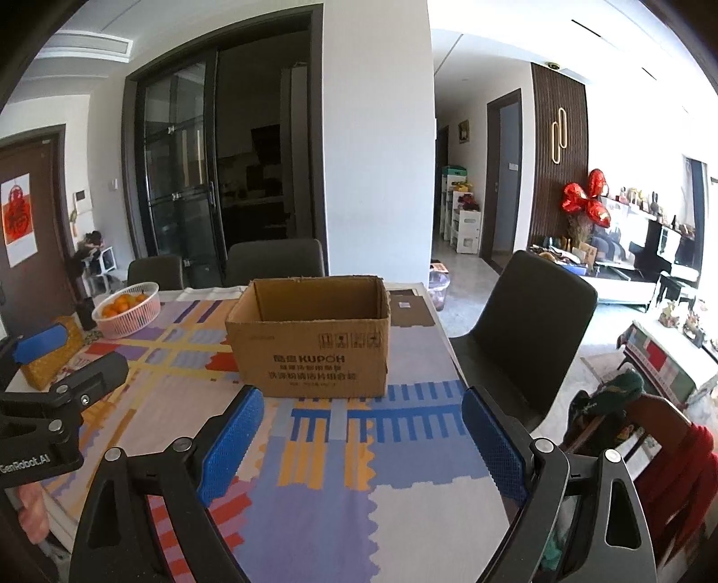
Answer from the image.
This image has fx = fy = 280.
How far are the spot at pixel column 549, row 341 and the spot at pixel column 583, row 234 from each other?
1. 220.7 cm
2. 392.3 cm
1.
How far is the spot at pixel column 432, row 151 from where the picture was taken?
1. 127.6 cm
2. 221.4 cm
1.
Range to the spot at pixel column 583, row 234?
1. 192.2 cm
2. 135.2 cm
1.
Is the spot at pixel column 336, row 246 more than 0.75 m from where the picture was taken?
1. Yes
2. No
1.
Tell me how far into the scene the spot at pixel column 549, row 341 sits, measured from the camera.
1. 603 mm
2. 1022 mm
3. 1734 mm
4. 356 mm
1.
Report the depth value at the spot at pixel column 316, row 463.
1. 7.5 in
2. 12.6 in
2.
